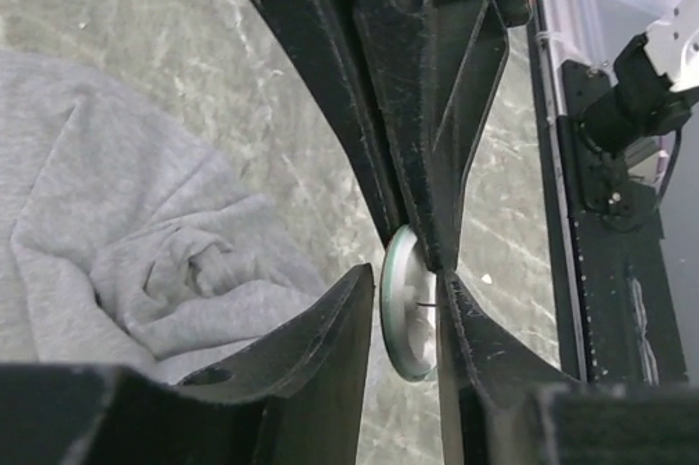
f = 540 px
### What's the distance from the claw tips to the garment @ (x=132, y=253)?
about 26.4 cm

